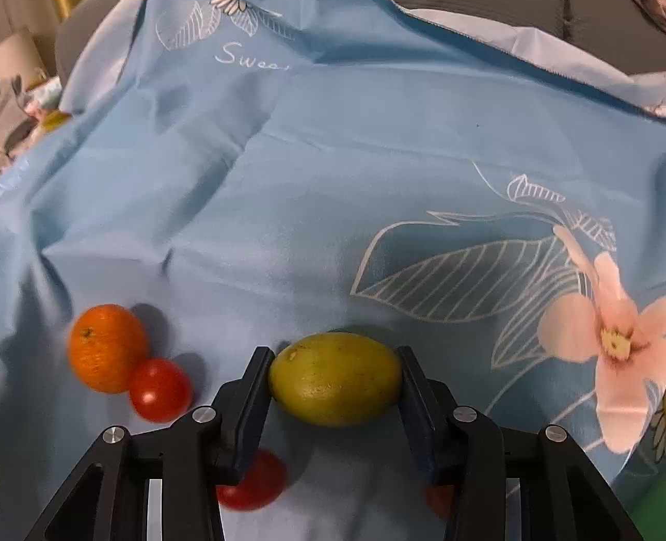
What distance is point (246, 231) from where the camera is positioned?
0.132 meters

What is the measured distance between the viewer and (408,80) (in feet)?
0.829

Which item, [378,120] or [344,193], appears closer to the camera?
[344,193]

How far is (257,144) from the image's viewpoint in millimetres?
195

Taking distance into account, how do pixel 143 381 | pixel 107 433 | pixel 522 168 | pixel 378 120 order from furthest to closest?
pixel 378 120 > pixel 522 168 > pixel 143 381 > pixel 107 433

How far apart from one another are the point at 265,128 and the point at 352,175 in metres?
0.087

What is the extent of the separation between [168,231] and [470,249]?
132mm

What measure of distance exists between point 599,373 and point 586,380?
0.010m

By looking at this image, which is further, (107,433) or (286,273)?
(286,273)

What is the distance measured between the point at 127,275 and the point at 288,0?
28.3 centimetres

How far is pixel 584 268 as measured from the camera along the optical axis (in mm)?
104

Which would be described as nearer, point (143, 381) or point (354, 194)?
point (143, 381)

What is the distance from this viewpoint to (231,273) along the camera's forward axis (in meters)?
0.127

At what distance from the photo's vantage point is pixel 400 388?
99mm

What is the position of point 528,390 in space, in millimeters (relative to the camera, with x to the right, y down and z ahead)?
(72, 44, 96)

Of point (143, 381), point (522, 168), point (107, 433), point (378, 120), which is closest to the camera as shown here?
point (107, 433)

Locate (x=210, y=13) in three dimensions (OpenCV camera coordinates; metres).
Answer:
(-0.140, -0.294, 0.255)

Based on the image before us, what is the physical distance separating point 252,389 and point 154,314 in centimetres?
7.7

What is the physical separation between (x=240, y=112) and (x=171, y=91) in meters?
0.111

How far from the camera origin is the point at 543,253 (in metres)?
0.109

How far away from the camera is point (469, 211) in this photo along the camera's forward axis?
15.4cm

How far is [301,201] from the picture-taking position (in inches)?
5.88

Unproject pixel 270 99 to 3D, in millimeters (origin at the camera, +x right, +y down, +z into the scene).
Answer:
(-53, -145, 238)
